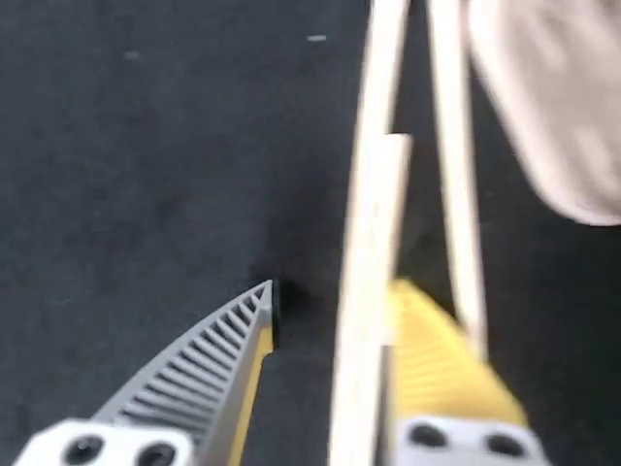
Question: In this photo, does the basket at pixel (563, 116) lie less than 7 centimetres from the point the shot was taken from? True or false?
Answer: False.

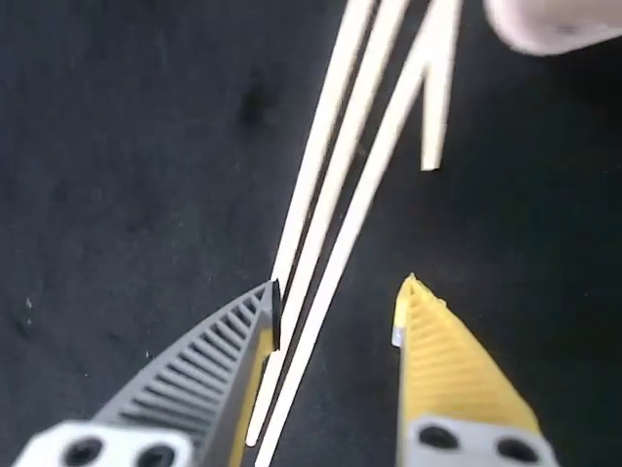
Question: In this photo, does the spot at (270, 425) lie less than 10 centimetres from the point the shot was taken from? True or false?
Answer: False.

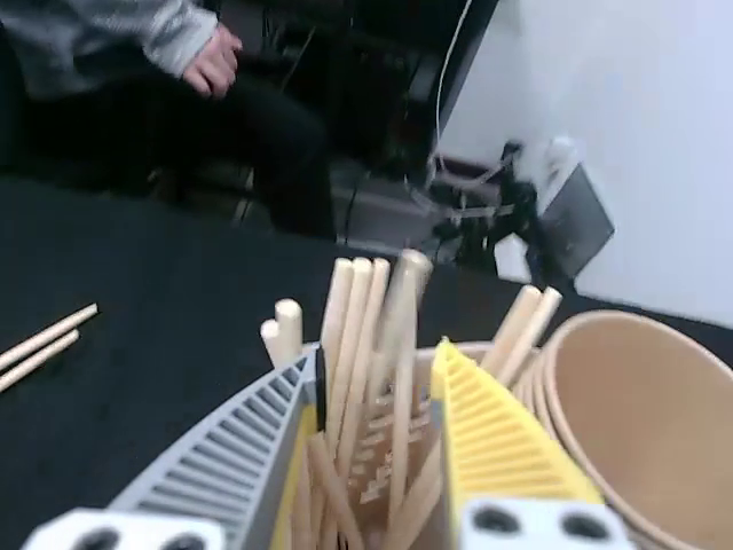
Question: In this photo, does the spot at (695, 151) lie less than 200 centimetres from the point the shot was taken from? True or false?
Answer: True.

